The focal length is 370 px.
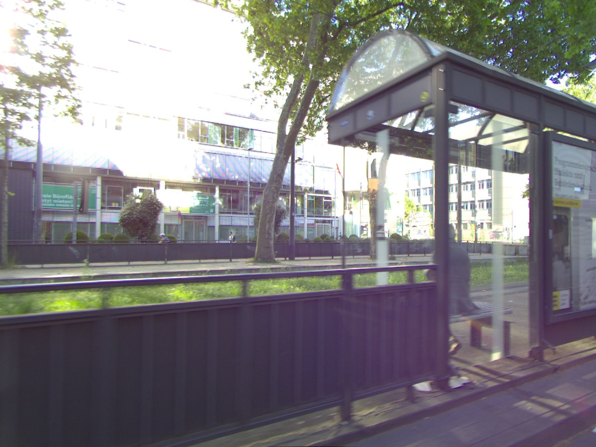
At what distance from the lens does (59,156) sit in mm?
32784

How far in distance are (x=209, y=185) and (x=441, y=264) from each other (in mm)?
39732

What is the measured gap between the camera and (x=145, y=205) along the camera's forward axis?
28554 millimetres

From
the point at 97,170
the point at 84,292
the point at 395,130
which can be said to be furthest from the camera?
the point at 97,170

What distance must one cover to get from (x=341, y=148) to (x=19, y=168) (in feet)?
120

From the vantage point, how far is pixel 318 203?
2075 inches

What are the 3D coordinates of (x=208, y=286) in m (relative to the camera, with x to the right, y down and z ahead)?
(-2.27, 1.54, 9.40)

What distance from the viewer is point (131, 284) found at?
1030 cm

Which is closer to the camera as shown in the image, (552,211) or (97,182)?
(552,211)

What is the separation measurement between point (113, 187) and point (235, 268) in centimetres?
3471

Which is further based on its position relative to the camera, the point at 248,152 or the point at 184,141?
the point at 248,152

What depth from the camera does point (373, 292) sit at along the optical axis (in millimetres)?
8667

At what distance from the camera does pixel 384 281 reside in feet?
11.6

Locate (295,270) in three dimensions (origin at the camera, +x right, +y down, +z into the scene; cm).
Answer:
(-10, 163, 1317)

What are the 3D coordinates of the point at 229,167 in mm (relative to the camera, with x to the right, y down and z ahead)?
(-7378, -5869, 40117)

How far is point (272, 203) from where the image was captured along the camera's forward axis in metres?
15.1

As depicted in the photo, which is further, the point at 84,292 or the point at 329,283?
the point at 329,283

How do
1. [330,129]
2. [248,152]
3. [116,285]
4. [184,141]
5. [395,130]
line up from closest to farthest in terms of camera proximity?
[330,129] → [395,130] → [116,285] → [184,141] → [248,152]

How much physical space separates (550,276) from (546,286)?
102 mm

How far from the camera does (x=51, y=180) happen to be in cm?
3321

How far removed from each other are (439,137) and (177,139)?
1495 inches

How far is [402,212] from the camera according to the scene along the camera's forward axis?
58.3 meters

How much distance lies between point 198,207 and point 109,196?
8.34 metres
